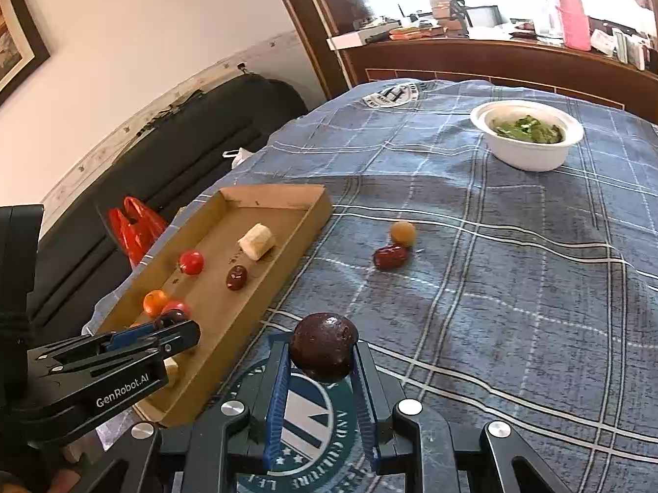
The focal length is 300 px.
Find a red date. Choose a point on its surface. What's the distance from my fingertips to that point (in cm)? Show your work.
Where the fingertips would meet: pixel (319, 356), depth ≈ 12.9 cm
Red date: pixel (387, 257), depth ≈ 26.2 cm
Ahead = object depth - fingertip depth = 26.2 - 12.9 = 13.3 cm
Right of the fingertips ≈ 6.1 cm
Down from the fingertips ≈ -5.0 cm
Distance = √(ahead² + right² + down²) = √(13.3² + 6.1² + (-5.0)²) = 15.5 cm
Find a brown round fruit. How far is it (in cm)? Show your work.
Pixel: (322, 343)
Opposite edges: (314, 379), (330, 312)
Size in the image = √((330 - 314)² + (379 - 312)²) = 69 px
Physical size ≈ 2.7 cm
Distance = focal length × physical size / size in the image = 300 × 2.7 / 69 = 11.7 cm
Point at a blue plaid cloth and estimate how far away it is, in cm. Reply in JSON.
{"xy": [545, 302], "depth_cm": 18.7}
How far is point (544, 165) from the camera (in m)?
0.258
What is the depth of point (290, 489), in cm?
17.0
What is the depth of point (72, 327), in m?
1.039
